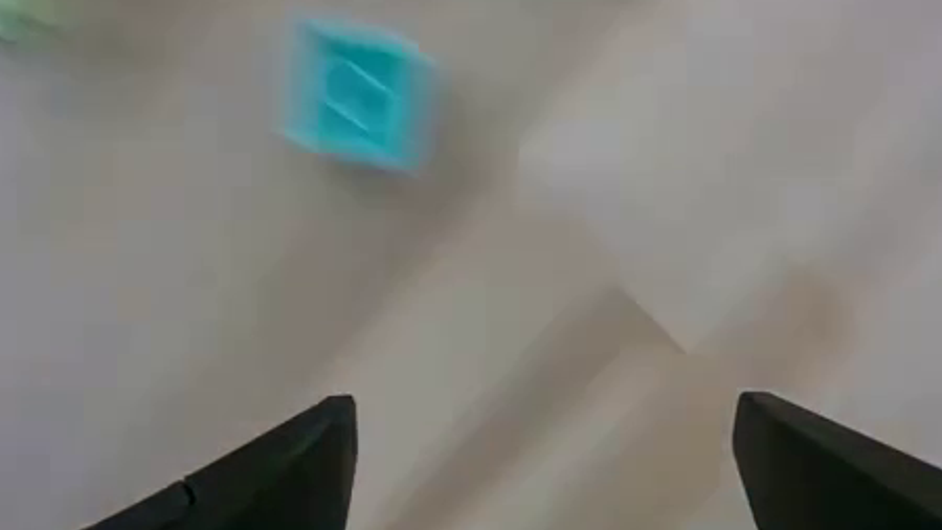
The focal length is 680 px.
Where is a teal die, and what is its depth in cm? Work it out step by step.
Position in the image: (363, 74)
Opposite edges: (350, 161), (373, 31)
Apparent size = sqrt((373 - 350)^2 + (161 - 31)^2) = 132 px
Actual size ≈ 3.5 cm
Depth = focal length * actual size / apparent size = 680 * 3.5 / 132 = 18.0 cm
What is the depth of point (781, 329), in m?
0.240
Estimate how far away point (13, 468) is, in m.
0.218
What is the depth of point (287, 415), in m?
0.225
